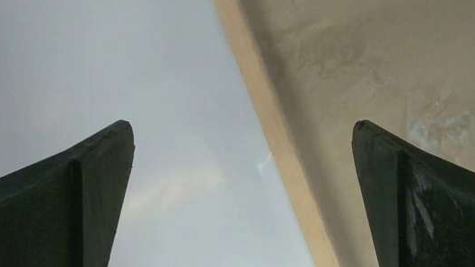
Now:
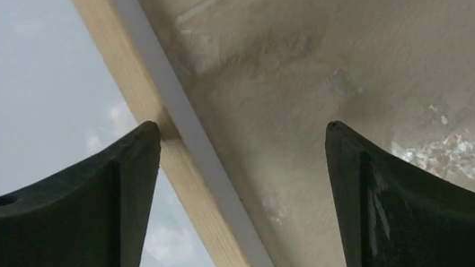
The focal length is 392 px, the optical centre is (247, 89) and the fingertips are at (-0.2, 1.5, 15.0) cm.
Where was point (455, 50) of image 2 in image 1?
[442, 60]
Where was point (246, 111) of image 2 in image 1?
[313, 95]
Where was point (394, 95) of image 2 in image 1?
[407, 87]
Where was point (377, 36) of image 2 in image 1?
[396, 50]
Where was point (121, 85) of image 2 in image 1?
[242, 73]
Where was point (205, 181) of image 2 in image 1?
[287, 135]
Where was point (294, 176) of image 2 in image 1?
[342, 141]
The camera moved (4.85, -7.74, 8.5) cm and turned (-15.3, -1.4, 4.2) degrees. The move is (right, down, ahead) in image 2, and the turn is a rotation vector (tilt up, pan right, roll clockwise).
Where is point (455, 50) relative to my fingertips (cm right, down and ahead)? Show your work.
Match in image 1: (442, 60)
Lens distortion: small
Corrected for the turn = (442, 60) rotated by (15.3, 1.4, -4.2) degrees = (460, -67)
Disparity in y = -67 - 50 = -117 px
Pixels from centre = -67 - 89 = -156 px
Depth = (focal length * move down - pixels from centre * move ahead) / disparity = (392 * (-7.74) - (-156) * 8.5) / (-117) = (-3034.08 - (-1326)) / (-117) = -1708.08 / (-117) = 14.6 cm
Right of the camera = (x - centre x) * depth / focal length = (455 - 247) * 14.6 / 392 = 7.7 cm
Down from the camera = (y - centre y) * depth / focal length = (50 - 89) * 14.6 / 392 = -1.5 cm
From the fingertips = (right, down, depth) - fingertips = (7.7, -1.5, 14.6) - (-0.2, 1.5, 15.0) = (7.9, -3.0, -0.4) cm
Between the fingers? no
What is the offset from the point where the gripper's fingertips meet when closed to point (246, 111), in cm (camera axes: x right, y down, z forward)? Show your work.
Match in image 1: (313, 95)
Lens distortion: small
Corrected for the turn = (313, 95) rotated by (15.3, 1.4, -4.2) degrees = (322, -17)
Disparity in y = -17 - 111 = -128 px
Pixels from centre = -17 - 89 = -106 px
Depth = (focal length * move down - pixels from centre * move ahead) / disparity = (392 * (-7.74) - (-106) * 8.5) / (-128) = (-3034.08 - (-901)) / (-128) = -2133.08 / (-128) = 16.7 cm
Right of the camera = (x - centre x) * depth / focal length = (246 - 247) * 16.7 / 392 = 0.0 cm
Down from the camera = (y - centre y) * depth / focal length = (111 - 89) * 16.7 / 392 = 0.9 cm
From the fingertips = (right, down, depth) - fingertips = (0.0, 0.9, 16.7) - (-0.2, 1.5, 15.0) = (0.2, -0.6, 1.7) cm
Between the fingers? maybe
